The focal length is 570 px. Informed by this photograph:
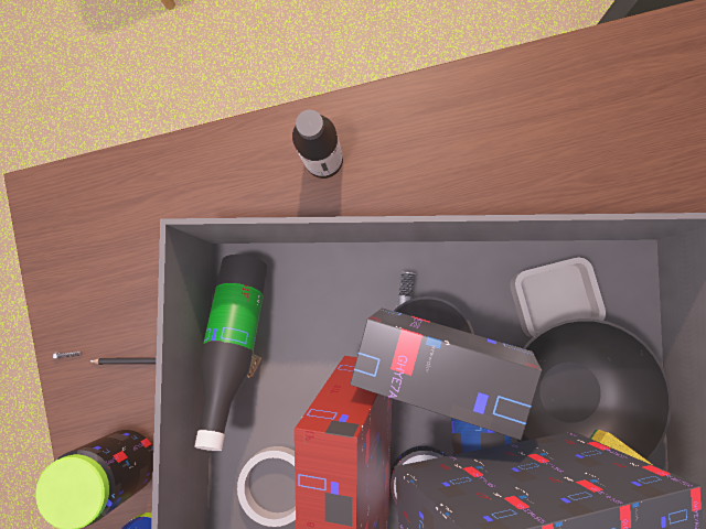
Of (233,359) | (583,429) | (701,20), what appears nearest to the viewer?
(233,359)

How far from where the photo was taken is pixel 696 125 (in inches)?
29.51

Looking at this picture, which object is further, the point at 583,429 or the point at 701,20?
the point at 701,20

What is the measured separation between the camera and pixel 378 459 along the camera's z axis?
2.008 feet

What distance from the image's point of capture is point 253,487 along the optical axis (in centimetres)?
73.9

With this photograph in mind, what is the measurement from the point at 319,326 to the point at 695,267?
45.6 cm

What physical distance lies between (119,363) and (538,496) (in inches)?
21.82

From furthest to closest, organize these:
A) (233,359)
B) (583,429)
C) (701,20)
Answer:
1. (701,20)
2. (583,429)
3. (233,359)

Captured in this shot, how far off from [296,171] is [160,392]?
13.54 inches

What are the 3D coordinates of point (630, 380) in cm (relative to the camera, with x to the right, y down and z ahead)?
(34.3, 14.4, 69.9)

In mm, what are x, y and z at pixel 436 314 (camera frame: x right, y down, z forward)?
(104, 63, 707)

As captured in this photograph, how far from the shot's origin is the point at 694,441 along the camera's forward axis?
65.0cm

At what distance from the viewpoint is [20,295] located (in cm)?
148.2

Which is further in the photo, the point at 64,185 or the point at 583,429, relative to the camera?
the point at 64,185

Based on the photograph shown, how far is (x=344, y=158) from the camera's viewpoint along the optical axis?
30.42 inches

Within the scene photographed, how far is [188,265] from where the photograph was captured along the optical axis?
671 millimetres

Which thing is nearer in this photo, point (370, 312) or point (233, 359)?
point (233, 359)

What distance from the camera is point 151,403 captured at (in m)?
0.759

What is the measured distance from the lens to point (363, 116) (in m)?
0.776

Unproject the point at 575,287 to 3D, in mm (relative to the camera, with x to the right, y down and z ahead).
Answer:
(289, 29, 734)

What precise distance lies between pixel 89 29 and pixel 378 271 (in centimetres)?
126.3

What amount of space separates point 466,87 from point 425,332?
0.390 meters

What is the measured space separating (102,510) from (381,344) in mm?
370
